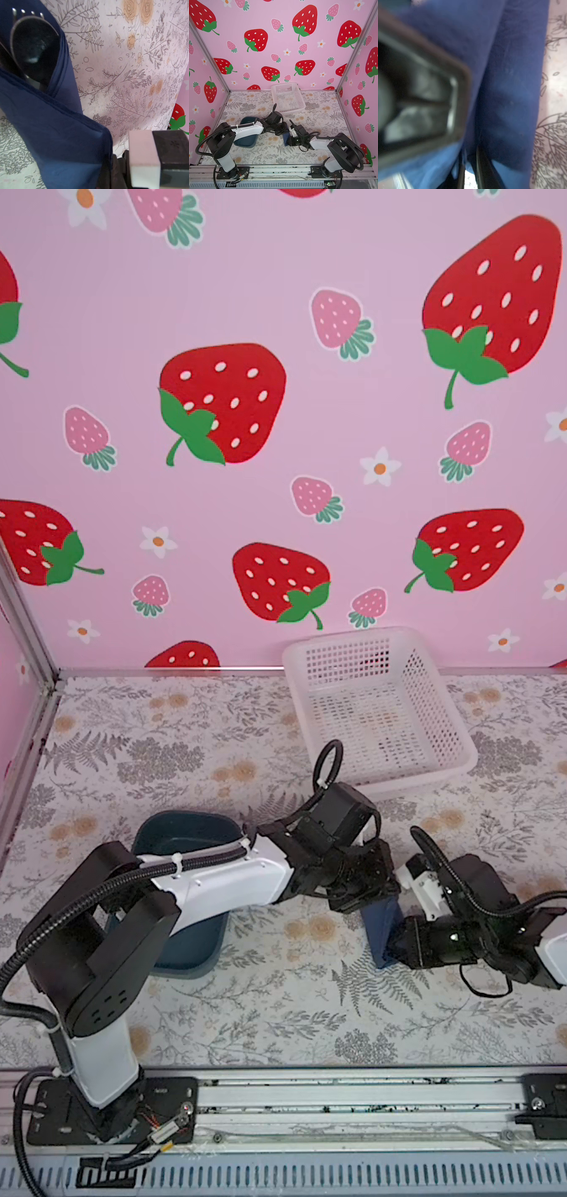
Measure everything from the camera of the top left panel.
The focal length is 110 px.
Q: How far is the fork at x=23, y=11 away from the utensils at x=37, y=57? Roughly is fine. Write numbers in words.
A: Three centimetres
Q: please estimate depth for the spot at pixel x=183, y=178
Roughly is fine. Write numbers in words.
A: Six centimetres
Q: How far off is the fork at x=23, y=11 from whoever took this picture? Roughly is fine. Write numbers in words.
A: Eight centimetres
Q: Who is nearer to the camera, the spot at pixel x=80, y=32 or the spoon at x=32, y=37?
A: The spoon at x=32, y=37
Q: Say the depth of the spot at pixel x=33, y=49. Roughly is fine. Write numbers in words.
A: Nine centimetres
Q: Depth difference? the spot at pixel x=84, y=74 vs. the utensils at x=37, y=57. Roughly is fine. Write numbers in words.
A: Four centimetres
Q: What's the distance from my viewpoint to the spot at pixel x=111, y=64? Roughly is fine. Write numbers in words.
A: Fifteen centimetres
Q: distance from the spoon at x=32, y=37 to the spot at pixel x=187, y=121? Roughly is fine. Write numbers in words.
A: Sixty-four centimetres
